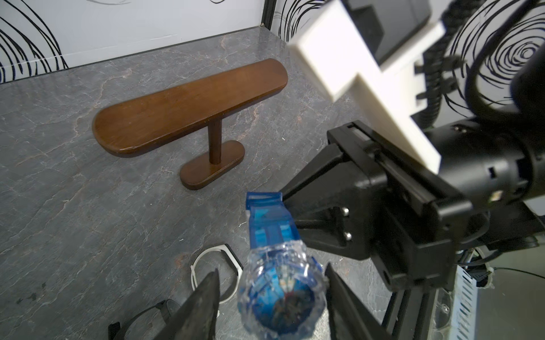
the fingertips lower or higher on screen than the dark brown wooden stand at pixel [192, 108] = Lower
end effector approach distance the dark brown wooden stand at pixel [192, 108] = 15 cm
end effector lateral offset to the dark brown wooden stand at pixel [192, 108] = Left 9 cm
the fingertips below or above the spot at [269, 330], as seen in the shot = Above
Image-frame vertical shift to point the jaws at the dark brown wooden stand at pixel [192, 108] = Up
